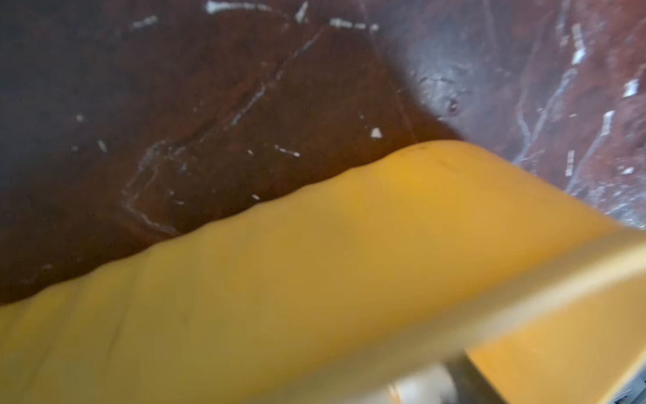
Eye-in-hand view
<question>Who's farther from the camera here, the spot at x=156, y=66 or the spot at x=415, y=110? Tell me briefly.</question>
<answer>the spot at x=415, y=110</answer>
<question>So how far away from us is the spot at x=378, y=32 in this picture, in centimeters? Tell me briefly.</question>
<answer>It's about 7.8 cm away.</answer>
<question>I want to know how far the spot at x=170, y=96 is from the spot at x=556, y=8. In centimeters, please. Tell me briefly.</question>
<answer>That's roughly 11.8 cm.</answer>
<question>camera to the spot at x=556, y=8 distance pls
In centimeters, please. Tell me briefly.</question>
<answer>About 8.6 cm.</answer>
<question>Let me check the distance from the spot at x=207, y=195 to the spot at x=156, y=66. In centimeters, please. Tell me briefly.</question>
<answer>Roughly 3.6 cm in a straight line.</answer>
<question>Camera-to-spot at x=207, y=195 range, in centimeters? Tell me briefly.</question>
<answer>Looks like 9.3 cm.</answer>
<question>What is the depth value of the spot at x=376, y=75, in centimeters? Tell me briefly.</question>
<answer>8.5 cm from the camera.</answer>
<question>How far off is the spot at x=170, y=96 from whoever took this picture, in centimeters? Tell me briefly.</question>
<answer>The camera is 7.5 cm from the spot at x=170, y=96.</answer>
